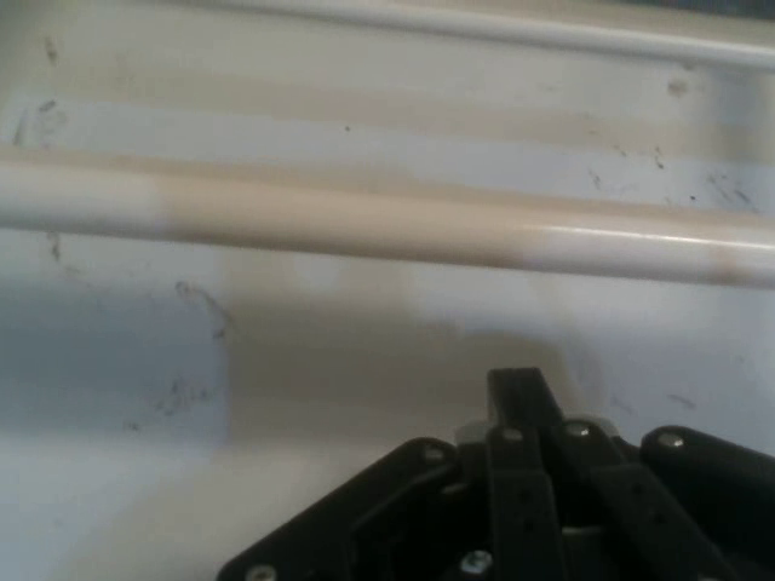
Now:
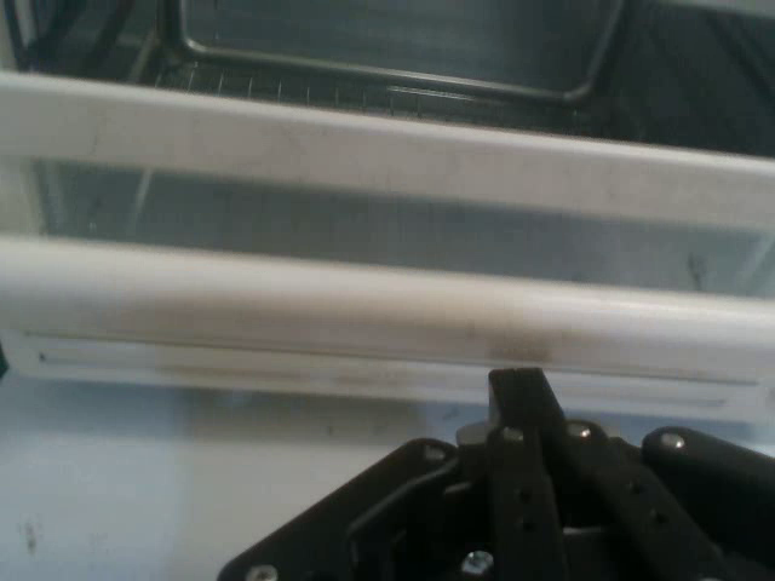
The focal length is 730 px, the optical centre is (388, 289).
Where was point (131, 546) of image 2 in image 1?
[154, 73]
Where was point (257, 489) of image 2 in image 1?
[291, 34]
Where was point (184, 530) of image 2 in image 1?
[212, 64]
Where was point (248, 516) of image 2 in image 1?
[282, 58]
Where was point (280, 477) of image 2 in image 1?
[317, 25]
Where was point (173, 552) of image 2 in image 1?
[201, 82]
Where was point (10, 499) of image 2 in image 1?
[18, 23]
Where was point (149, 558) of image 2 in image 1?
[174, 85]
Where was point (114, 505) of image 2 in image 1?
[133, 35]
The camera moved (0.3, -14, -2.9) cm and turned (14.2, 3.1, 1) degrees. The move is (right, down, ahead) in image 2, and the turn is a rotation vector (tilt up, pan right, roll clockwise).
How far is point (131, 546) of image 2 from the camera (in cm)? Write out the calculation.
In image 1: (154, 73)
Lens distortion: small
Corrected for the turn = (154, 73) rotated by (-14.2, -3.1, -1) degrees = (118, 262)
Disparity in y = 262 - 546 = -284 px
Pixels from centre = 262 - 289 = -27 px
Depth = (focal length · move down - pixels from centre · move ahead) / disparity = (730 · (-14) - (-27) · (-2.9)) / (-284) = (-10220 - 78.3) / (-284) = -10298.3 / (-284) = 36.3 cm
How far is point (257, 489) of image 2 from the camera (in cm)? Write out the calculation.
In image 1: (291, 34)
Lens distortion: small
Corrected for the turn = (291, 34) rotated by (-14.2, -3.1, -1) degrees = (254, 225)
Disparity in y = 225 - 489 = -264 px
Pixels from centre = 225 - 289 = -64 px
Depth = (focal length · move down - pixels from centre · move ahead) / disparity = (730 · (-14) - (-64) · (-2.9)) / (-264) = (-10220 - 185.6) / (-264) = -10405.6 / (-264) = 39.4 cm
